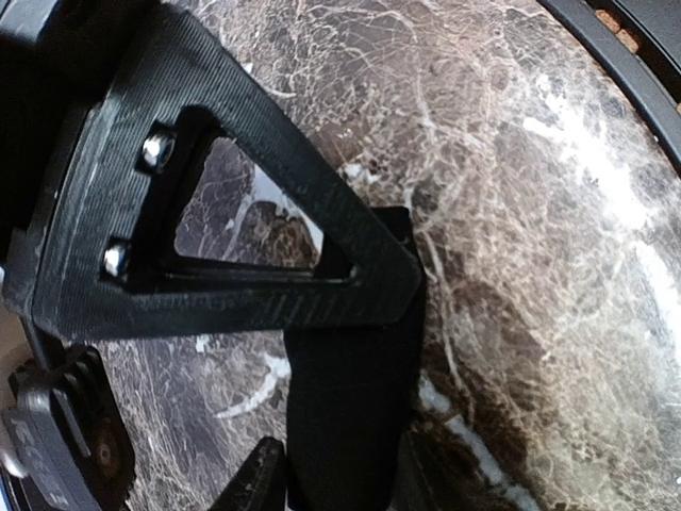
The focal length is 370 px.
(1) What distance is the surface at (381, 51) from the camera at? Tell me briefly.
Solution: Along the camera's viewing axis, the surface at (381, 51) is 10.7 centimeters out.
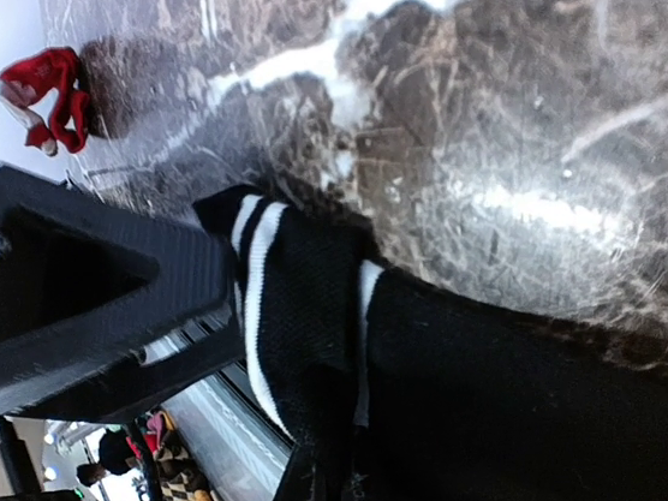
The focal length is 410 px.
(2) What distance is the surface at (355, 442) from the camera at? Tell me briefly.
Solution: Along the camera's viewing axis, the surface at (355, 442) is 8.2 centimeters out.
